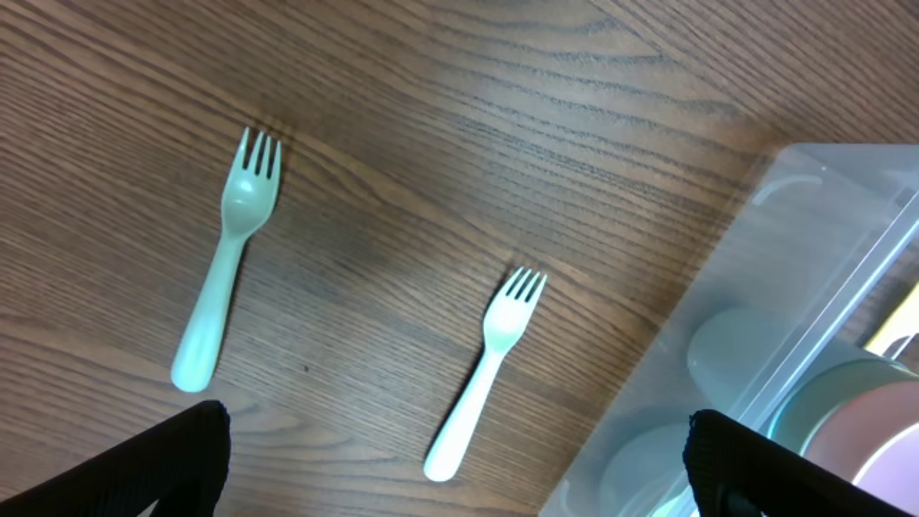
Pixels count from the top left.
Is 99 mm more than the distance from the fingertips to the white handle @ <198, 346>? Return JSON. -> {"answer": false}
